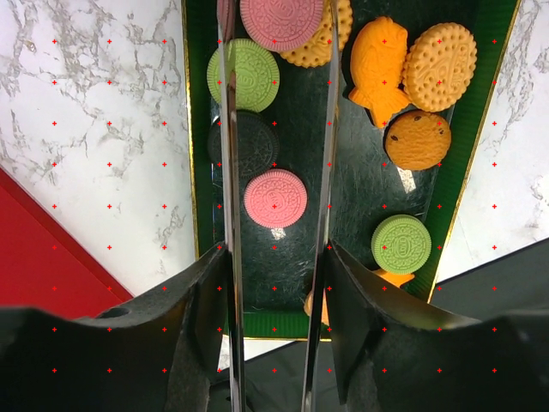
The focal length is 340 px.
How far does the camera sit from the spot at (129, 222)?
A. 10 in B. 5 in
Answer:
A. 10 in
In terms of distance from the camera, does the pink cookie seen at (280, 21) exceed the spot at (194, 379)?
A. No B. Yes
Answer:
B. Yes
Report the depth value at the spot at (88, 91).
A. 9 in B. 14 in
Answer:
A. 9 in
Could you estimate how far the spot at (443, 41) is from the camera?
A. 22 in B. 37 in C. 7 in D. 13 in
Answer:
C. 7 in
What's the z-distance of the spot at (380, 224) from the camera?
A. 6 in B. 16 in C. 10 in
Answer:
C. 10 in
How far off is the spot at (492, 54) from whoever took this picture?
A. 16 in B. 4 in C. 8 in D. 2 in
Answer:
C. 8 in
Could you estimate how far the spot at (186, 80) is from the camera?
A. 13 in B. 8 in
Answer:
B. 8 in
